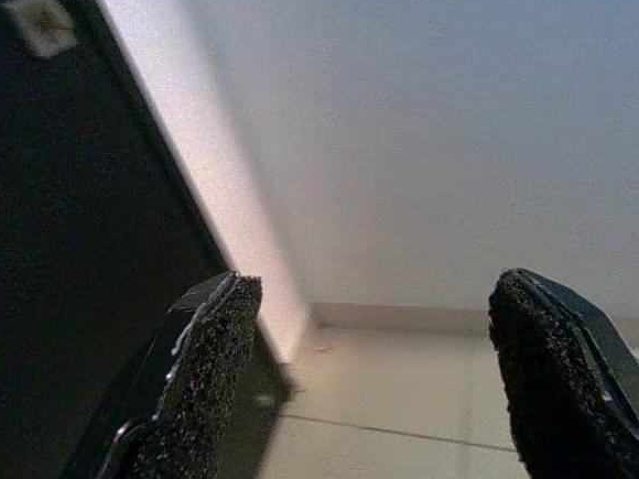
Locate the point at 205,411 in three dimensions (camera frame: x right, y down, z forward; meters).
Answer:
(-0.020, 0.030, 0.080)

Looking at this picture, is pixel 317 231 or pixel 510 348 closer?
pixel 510 348

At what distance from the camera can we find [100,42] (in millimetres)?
542

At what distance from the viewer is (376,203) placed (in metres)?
0.827

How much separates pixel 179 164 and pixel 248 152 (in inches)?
6.01

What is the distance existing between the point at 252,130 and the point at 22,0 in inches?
14.89

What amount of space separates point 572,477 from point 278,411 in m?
0.888

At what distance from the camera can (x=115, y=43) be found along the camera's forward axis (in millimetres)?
565

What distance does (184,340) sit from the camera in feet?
0.253

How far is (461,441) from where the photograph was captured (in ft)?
2.769

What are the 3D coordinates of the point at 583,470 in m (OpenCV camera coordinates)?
(0.040, 0.035, 0.068)

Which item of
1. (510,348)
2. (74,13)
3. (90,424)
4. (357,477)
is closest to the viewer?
(90,424)

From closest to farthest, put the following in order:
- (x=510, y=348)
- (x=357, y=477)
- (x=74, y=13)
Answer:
(x=510, y=348) → (x=74, y=13) → (x=357, y=477)

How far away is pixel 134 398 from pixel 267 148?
0.760 meters

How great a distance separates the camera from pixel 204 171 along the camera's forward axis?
2.397ft

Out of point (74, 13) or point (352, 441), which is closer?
point (74, 13)

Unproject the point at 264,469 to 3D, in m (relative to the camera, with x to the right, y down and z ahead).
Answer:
(-0.102, 0.432, 0.853)

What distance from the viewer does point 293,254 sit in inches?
36.18

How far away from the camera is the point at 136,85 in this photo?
0.592m

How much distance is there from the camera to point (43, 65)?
1.562 feet

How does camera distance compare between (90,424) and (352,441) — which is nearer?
(90,424)

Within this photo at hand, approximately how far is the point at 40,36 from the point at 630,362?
57.4cm

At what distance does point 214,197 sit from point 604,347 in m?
0.718
